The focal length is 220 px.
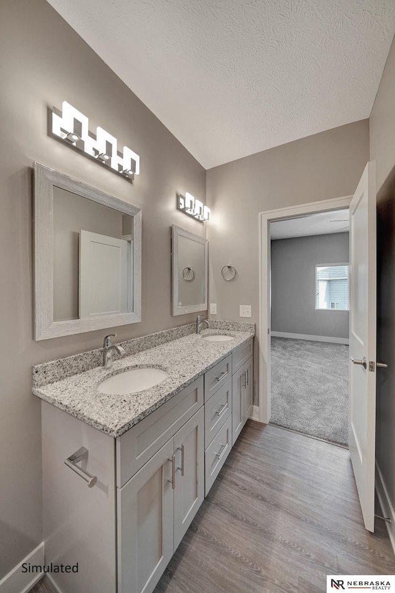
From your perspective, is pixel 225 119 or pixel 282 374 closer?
pixel 225 119

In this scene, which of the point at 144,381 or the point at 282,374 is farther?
the point at 282,374

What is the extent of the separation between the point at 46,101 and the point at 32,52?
187 mm

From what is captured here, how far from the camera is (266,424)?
2.17 metres

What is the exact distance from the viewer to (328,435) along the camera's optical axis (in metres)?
2.00

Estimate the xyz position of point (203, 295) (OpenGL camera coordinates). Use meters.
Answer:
(0.06, 0.01, -2.41)

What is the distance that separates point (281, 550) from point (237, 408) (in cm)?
79

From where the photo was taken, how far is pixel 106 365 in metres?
1.22

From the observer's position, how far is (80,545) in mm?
864

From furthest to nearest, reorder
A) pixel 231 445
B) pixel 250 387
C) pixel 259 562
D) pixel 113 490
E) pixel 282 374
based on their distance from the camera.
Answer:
pixel 282 374 > pixel 250 387 > pixel 231 445 > pixel 259 562 > pixel 113 490

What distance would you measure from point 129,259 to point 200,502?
1.52 metres

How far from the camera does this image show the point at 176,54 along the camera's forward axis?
131cm

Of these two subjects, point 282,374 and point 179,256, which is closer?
point 179,256

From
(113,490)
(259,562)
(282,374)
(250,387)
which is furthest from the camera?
(282,374)

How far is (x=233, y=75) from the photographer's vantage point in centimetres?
143

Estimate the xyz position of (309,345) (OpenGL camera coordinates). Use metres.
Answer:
(2.60, -1.15, -5.11)

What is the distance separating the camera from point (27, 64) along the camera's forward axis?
99 centimetres

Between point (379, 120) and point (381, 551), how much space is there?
249 centimetres

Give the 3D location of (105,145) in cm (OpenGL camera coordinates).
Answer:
(-53, 88, -127)

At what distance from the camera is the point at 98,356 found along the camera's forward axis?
49.8 inches

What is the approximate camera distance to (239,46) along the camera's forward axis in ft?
4.14

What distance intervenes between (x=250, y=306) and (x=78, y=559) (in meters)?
1.95

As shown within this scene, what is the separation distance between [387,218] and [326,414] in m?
1.99
